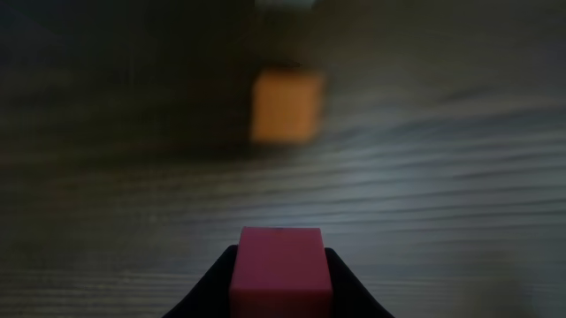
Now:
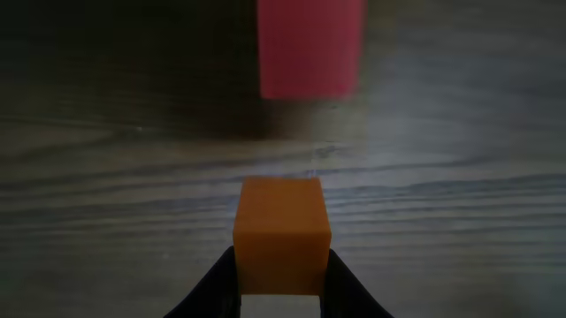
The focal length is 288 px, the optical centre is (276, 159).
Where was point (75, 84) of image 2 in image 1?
[72, 27]
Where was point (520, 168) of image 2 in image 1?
[496, 106]
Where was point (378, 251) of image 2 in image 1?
[371, 204]
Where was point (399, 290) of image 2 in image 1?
[396, 251]
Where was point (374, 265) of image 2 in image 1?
[369, 221]
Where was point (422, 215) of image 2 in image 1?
[410, 161]
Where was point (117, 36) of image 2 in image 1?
out of view
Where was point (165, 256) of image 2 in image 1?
[154, 219]
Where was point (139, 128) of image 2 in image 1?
[132, 72]
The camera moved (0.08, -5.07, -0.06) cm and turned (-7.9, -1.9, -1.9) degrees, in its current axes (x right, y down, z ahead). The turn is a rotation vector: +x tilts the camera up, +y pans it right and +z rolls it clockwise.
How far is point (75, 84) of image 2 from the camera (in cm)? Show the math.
Same point in image 1: (72, 27)
Lens distortion: small
Corrected for the turn = (72, 27) rotated by (7.9, 1.9, 1.9) degrees = (76, -28)
Disparity in y = -28 − 84 = -112 px
Pixels from centre = -28 − 159 = -187 px
Depth = (focal length × move down − pixels from centre × move ahead) / disparity = (288 × (-5.07) − (-187) × (-0.06)) / (-112) = (-1460.16 − 11.22) / (-112) = -1471.38 / (-112) = 13.1 cm
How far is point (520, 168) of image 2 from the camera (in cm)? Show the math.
Same point in image 1: (496, 106)
Lens distortion: small
Corrected for the turn = (496, 106) rotated by (7.9, 1.9, 1.9) degrees = (522, 70)
Disparity in y = 70 − 168 = -98 px
Pixels from centre = 70 − 159 = -89 px
Depth = (focal length × move down − pixels from centre × move ahead) / disparity = (288 × (-5.07) − (-89) × (-0.06)) / (-98) = (-1460.16 − 5.34) / (-98) = -1465.5 / (-98) = 15.0 cm
